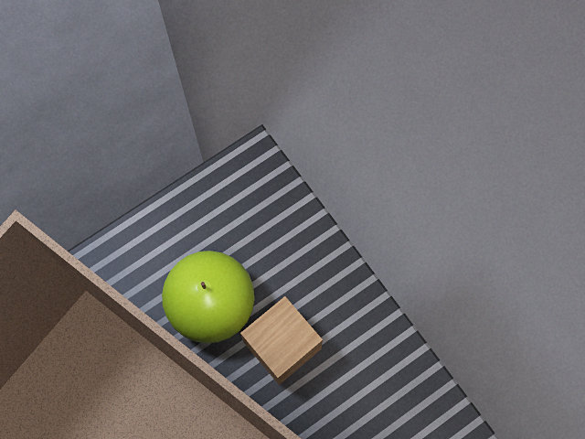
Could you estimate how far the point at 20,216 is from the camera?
0.483 meters

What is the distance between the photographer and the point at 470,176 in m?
1.349

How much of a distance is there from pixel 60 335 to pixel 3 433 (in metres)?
0.075

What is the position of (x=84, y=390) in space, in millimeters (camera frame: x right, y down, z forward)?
(-142, 117, 621)

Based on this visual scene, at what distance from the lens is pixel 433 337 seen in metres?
1.279

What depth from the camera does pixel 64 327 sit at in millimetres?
634

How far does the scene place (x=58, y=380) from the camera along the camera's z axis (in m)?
0.624

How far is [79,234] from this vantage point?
3.759 feet

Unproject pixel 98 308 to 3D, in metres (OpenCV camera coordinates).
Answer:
(-0.136, 0.063, 0.638)

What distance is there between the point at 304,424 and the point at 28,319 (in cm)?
19.6

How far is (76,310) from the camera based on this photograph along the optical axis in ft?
2.093

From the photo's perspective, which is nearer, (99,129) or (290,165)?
(290,165)

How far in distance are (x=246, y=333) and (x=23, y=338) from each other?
0.147 metres

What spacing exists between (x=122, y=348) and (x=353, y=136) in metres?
0.798

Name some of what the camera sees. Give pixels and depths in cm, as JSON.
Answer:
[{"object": "cube", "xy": [281, 340], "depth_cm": 59.5}]

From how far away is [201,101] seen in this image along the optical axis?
1.388 m

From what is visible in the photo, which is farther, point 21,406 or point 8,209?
point 8,209

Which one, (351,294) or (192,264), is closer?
(192,264)
